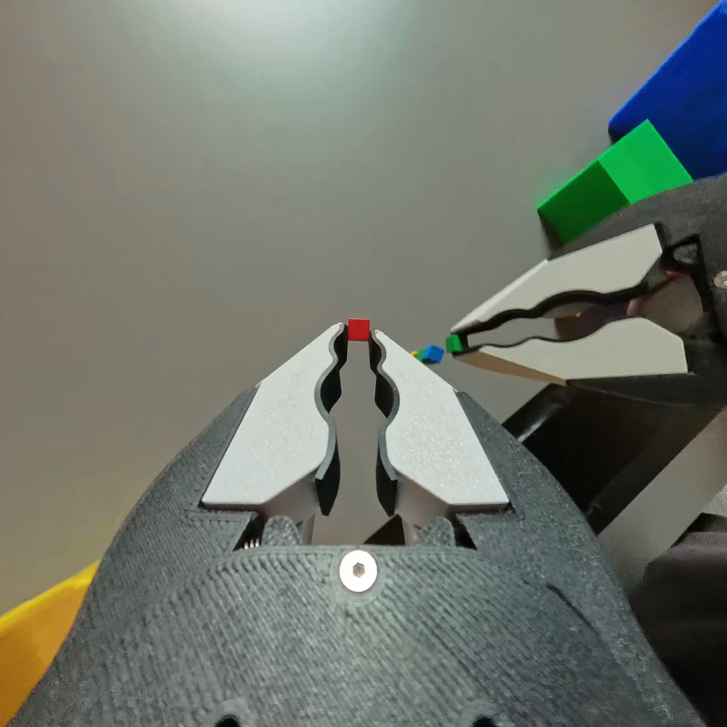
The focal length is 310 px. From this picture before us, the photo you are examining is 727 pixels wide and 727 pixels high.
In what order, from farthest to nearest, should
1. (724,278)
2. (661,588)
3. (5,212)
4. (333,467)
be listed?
(661,588)
(5,212)
(724,278)
(333,467)

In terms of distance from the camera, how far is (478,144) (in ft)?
0.903

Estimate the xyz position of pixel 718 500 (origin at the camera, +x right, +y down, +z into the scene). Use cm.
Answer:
(138.8, 53.5, 119.2)

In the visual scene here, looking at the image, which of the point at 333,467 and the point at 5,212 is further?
the point at 5,212

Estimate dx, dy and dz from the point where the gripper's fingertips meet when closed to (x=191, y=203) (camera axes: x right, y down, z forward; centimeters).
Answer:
(-12.9, -10.6, 7.7)

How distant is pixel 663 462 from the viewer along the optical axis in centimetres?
27.4

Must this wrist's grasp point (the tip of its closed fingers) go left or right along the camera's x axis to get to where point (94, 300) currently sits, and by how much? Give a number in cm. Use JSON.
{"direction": "left", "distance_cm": 18.7}

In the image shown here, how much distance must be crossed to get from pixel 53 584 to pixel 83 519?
41mm

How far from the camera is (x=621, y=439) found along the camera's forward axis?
27.0 cm

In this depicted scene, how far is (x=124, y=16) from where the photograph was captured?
234 mm

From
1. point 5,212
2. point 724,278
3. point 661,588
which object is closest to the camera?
point 724,278

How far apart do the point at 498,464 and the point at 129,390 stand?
238 mm

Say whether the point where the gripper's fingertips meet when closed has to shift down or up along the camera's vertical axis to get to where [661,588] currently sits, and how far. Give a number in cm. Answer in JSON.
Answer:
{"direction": "down", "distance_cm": 19.5}

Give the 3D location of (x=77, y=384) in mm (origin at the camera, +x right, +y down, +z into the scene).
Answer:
(-193, 14, 206)

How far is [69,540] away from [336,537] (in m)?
0.172

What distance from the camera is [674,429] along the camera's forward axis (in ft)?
0.916

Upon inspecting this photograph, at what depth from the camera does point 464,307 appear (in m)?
0.259

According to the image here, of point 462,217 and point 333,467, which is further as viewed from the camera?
point 462,217

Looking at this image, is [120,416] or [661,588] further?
[661,588]

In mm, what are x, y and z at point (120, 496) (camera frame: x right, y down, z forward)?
(-162, 89, 204)

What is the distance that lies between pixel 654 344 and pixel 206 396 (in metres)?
0.252

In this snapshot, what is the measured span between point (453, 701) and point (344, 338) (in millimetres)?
108

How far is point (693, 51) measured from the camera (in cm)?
22.8

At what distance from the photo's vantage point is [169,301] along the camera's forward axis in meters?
0.221

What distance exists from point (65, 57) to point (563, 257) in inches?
14.50

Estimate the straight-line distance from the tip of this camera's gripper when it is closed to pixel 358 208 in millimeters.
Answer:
150

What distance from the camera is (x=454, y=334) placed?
192 millimetres
